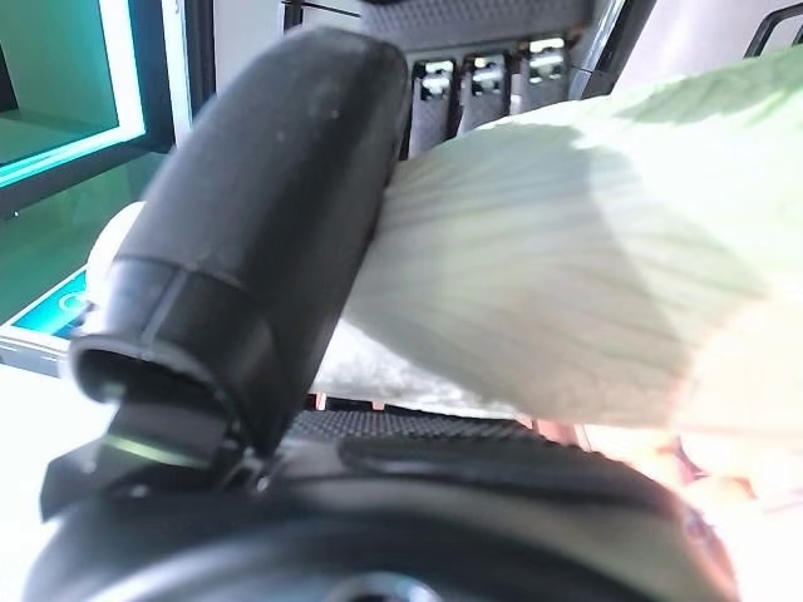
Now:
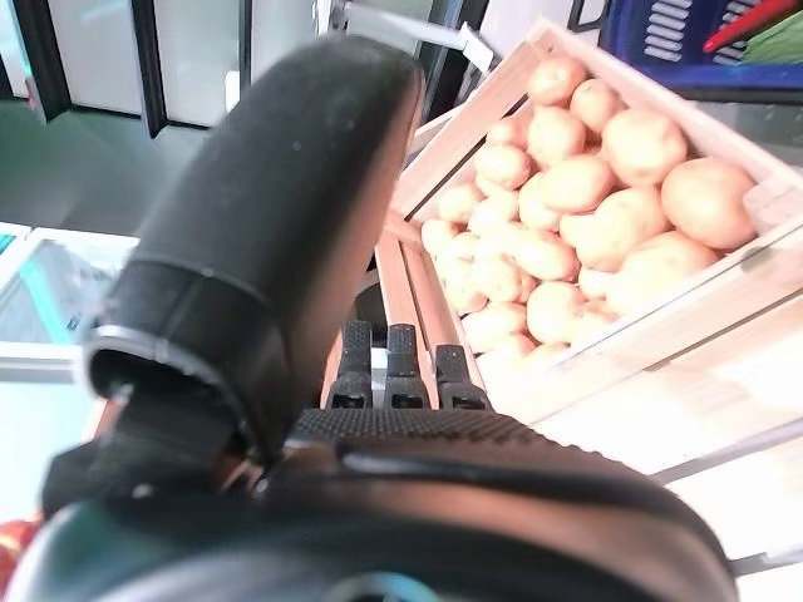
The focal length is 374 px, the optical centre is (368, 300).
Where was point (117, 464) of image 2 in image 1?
on the gripper
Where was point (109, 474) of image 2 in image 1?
on the gripper
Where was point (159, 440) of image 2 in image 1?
on the gripper
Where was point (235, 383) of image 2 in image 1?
on the gripper
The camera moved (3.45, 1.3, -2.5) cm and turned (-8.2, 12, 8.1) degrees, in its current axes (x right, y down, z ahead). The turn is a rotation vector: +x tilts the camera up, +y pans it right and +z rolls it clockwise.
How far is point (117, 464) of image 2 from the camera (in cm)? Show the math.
Same point in image 1: it moves with the camera, so can't triangulate
Depth by eye: about 5.0 cm
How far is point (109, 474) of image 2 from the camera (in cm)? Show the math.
Same point in image 1: it moves with the camera, so can't triangulate
Depth by eye: about 5.0 cm
